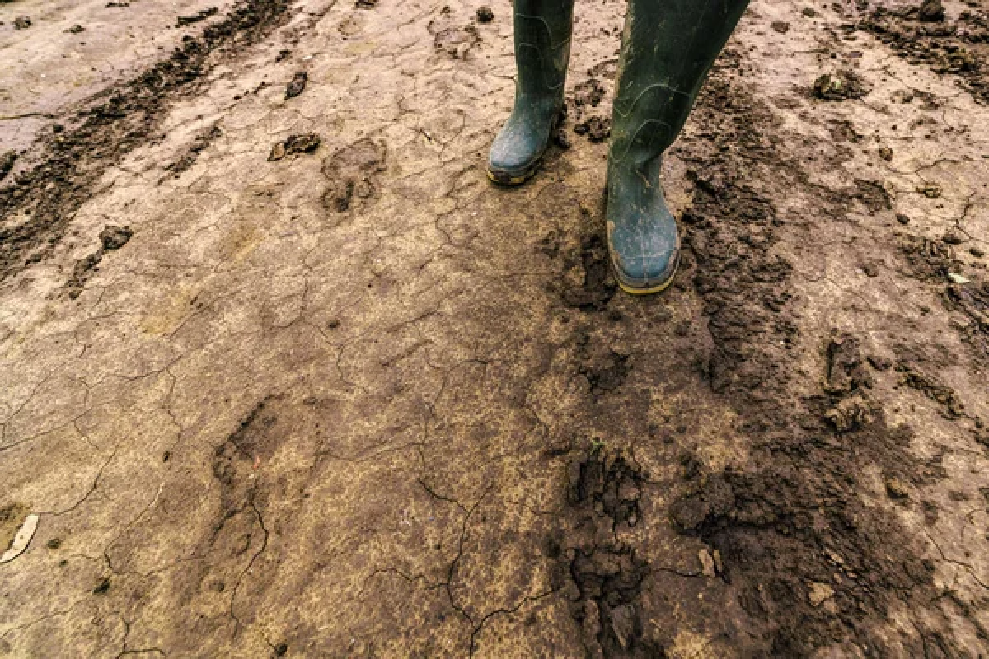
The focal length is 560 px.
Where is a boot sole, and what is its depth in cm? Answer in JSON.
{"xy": [651, 289], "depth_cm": 87.1}
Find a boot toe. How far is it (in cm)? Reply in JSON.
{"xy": [645, 257], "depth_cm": 86.6}
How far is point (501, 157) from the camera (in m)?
1.046
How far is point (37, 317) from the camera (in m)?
0.982
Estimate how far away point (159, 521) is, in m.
0.739
